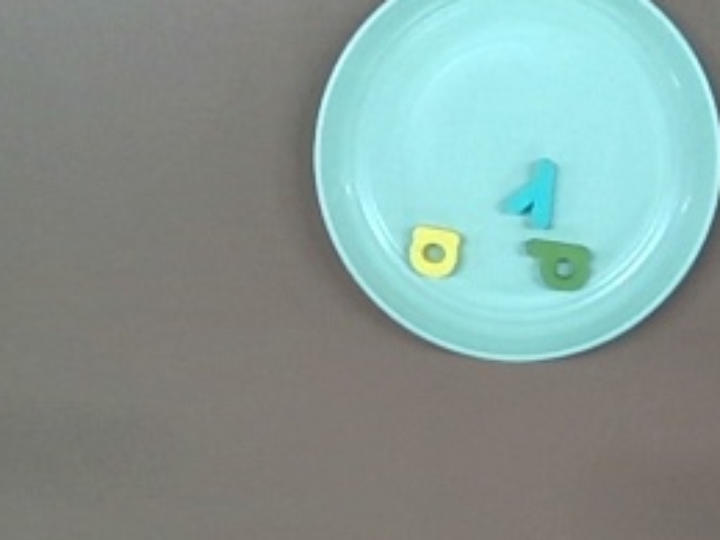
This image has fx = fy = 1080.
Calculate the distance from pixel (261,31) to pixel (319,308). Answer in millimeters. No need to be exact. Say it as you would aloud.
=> One hundred forty-five millimetres.
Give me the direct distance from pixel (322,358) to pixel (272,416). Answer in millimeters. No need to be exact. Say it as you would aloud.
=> Forty-three millimetres.
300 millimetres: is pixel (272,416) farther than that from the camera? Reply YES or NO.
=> YES.
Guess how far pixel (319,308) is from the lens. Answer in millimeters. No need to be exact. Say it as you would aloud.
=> Five hundred seventy-six millimetres.
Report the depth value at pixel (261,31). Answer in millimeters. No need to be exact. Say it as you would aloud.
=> Five hundred fifty-five millimetres.
